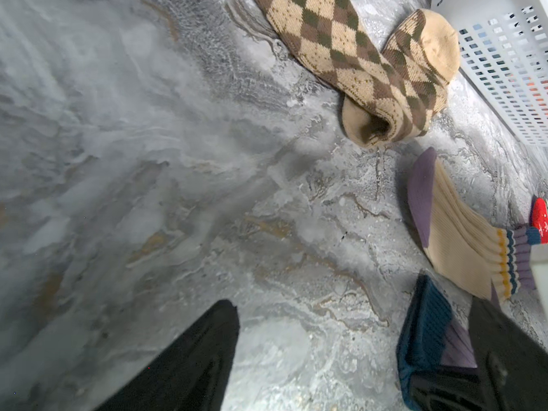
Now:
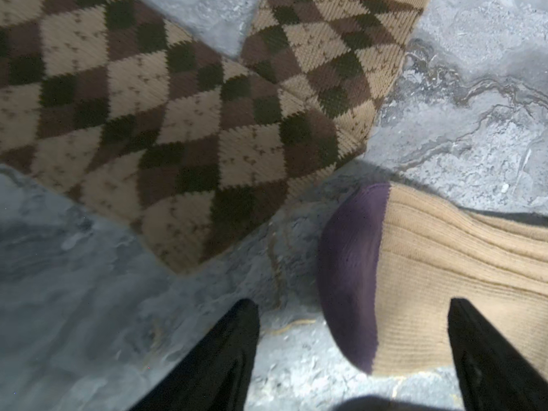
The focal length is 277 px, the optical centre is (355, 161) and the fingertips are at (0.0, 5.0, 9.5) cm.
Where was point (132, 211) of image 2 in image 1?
[369, 97]
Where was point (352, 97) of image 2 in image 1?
[430, 104]
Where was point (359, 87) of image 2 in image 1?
[433, 101]
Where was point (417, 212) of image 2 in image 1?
[440, 179]
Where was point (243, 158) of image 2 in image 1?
[399, 102]
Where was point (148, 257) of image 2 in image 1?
[325, 135]
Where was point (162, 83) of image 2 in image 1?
[353, 46]
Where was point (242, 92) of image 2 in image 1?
[392, 72]
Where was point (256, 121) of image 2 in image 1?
[400, 89]
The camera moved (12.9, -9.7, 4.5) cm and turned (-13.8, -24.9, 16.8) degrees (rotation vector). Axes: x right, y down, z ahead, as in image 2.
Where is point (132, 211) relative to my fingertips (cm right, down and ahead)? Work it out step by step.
Same point in image 1: (369, 97)
Lens distortion: small
With the camera's turn undone = (369, 97) rotated by (13.8, 24.9, -16.8) degrees = (471, -13)
Disparity in x = 471 - 132 = 339 px
Pixels from centre = 471 - 355 = 116 px
Depth = (focal length * move right - pixels from centre * move ahead) / disparity = (277 * 12.9 - 116 * 4.5) / 339 = (3573.3 - 522) / 339 = 3051.3 / 339 = 9.0 cm
Right of the camera = (x - centre x) * depth / focal length = (132 - 355) * 9.0 / 277 = -7.2 cm
Down from the camera = (y - centre y) * depth / focal length = (211 - 161) * 9.0 / 277 = 1.6 cm
From the fingertips = (right, down, depth) - fingertips = (-7.2, 1.6, 9.0) - (0.0, 5.0, 9.5) = (-7.2, -3.4, -0.5) cm
Is that point where the fingertips would close? no
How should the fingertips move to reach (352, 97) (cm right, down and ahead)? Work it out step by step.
Same point in image 1: (430, 104)
Lens distortion: small
With the camera's turn undone = (430, 104) rotated by (13.8, 24.9, -16.8) degrees = (563, -46)
Disparity in x = 563 - 352 = 211 px
Pixels from centre = 563 - 355 = 208 px
Depth = (focal length * move right - pixels from centre * move ahead) / disparity = (277 * 12.9 - 208 * 4.5) / 211 = (3573.3 - 936) / 211 = 2637.3 / 211 = 12.5 cm
Right of the camera: about -0.1 cm
Down from the camera: about -2.7 cm
From the fingertips = (right, down, depth) - fingertips = (-0.1, -2.7, 12.5) - (0.0, 5.0, 9.5) = (-0.1, -7.7, 3.0) cm
Is that point where the fingertips would close? no
